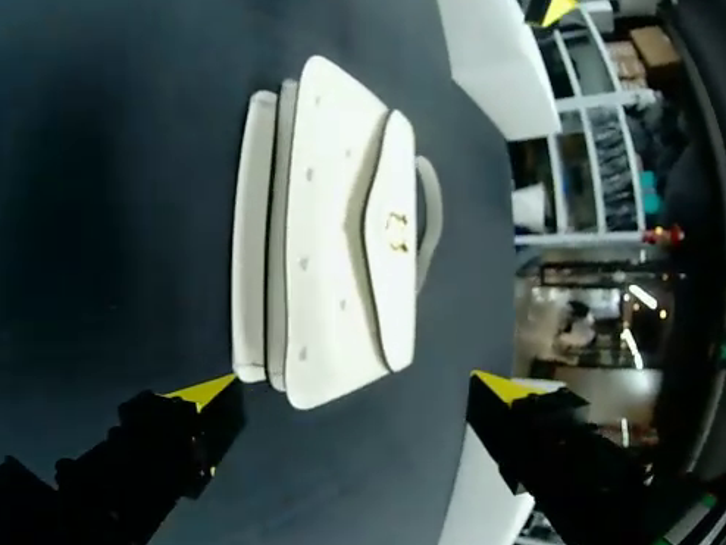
**How far is the spot at pixel (205, 34) from me, looking through this camera? Use inches.**
5.8

**How far off is the spot at pixel (124, 74) from whoever took this picture? Use inches.**
4.5

**Is the camera more than 12 inches away from the spot at pixel (491, 137)?**
yes

**Looking from the camera, how much further away is the spot at pixel (560, 85) than the spot at pixel (451, 431)? Use inches.**
72.9

